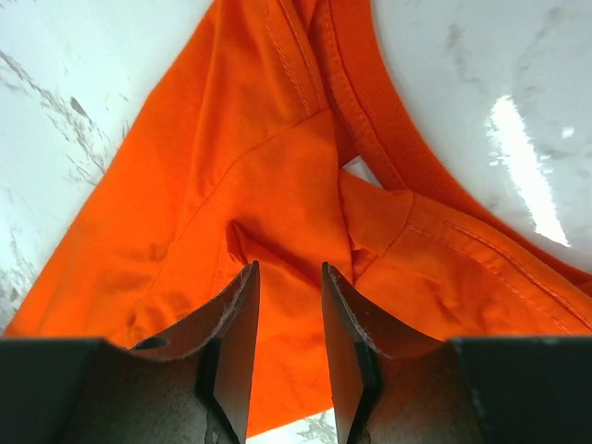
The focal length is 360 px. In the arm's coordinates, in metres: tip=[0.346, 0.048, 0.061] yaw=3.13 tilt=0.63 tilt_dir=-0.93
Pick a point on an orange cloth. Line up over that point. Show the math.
Orange cloth: pixel (225, 178)
Where the gripper would land: (318, 240)
Gap right in the image ≈ -0.052 m
Gap up in the image ≈ 0.026 m
Image right, in the arm's axes = (cos(yaw), sin(yaw)) = (cos(3.13), sin(3.13)) = (-1.000, 0.012)
Image up, in the arm's axes = (-sin(yaw), cos(yaw)) = (-0.012, -1.000)
Move = gap right × image right + gap up × image up = -0.052 × (-1.000, 0.012) + 0.026 × (-0.012, -1.000) = (0.052, -0.027) m
Target = tip + move = (0.346, 0.048) + (0.052, -0.027) = (0.398, 0.021) m
Length of the move = √(0.052² + (-0.027)²) = 0.059 m
Already lined up (within 0.02 m)? 0.059 ≥ 0.02, so no
